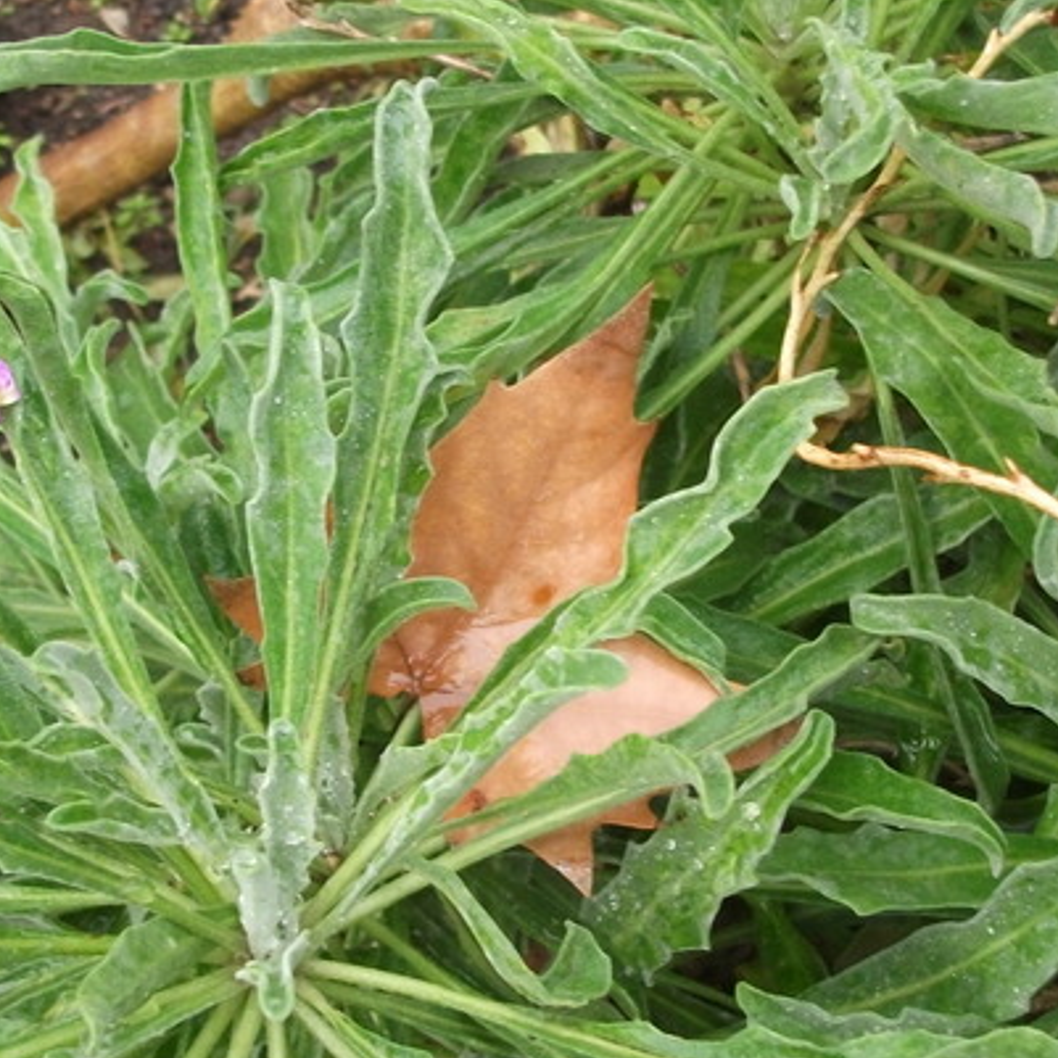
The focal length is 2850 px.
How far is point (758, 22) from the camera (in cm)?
76.6
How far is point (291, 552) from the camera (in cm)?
69.1
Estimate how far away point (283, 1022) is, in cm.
69.7
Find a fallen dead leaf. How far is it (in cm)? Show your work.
Pixel: (529, 563)
Opposite edges: (534, 853), (552, 357)
Size in the image = √((552 − 534)² + (853 − 357)²) = 496 px
Physical size ≈ 13.4 cm
Depth = focal length × physical size / size in the image = 2850 × 13.4 / 496 = 77.0 cm
